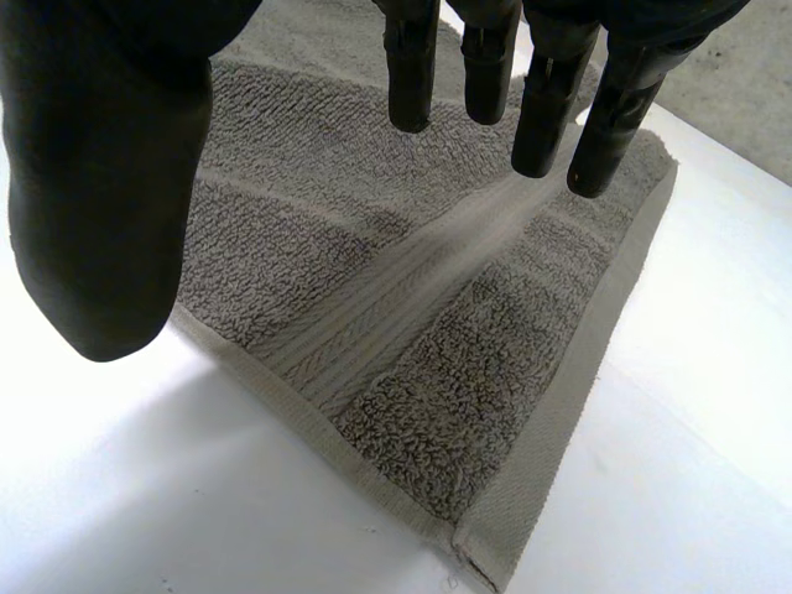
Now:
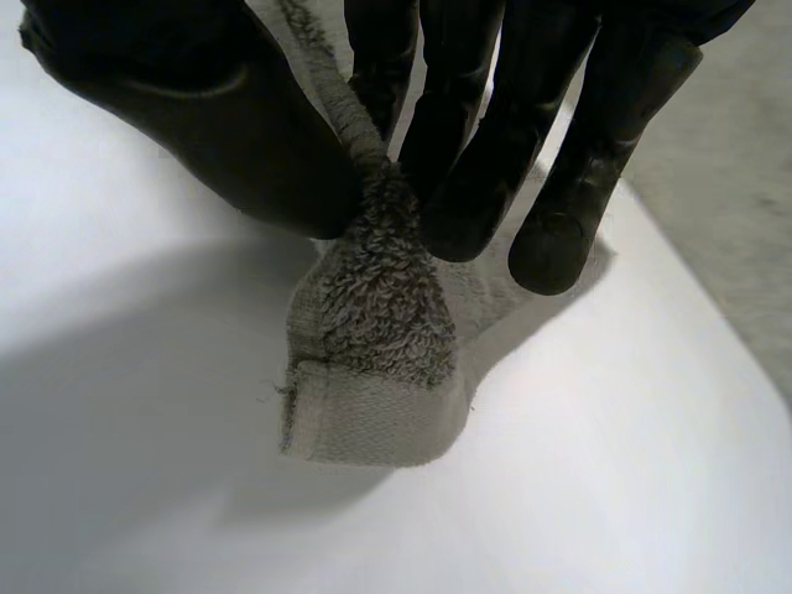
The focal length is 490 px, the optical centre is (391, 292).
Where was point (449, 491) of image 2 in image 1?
[739, 474]
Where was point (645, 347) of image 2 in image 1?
out of view
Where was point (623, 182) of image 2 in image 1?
[733, 152]
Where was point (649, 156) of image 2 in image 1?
[754, 119]
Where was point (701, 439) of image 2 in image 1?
out of view
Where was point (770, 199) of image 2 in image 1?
out of view
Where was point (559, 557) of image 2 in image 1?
out of view
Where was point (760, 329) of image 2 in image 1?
out of view
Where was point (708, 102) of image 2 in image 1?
out of view
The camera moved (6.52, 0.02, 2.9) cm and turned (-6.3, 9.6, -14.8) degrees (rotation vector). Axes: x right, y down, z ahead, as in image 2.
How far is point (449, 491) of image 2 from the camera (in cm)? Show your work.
Same point in image 1: (739, 474)
Lens distortion: small
Corrected for the turn = (739, 474) rotated by (6.3, -9.6, 14.8) degrees = (575, 465)
Shift in x = 575 - 449 = 126 px
Pixels from centre = 575 - 391 = 184 px
Depth = (focal length * move right - pixels from centre * move ahead) / shift = (490 * 6.52 - 184 * 2.9) / 126 = (3194.8 - 533.6) / 126 = 2661.2 / 126 = 21.1 cm
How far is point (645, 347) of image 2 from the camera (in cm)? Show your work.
Same point in image 1: out of view, so can't triangulate
Estimated depth: about 39.8 cm
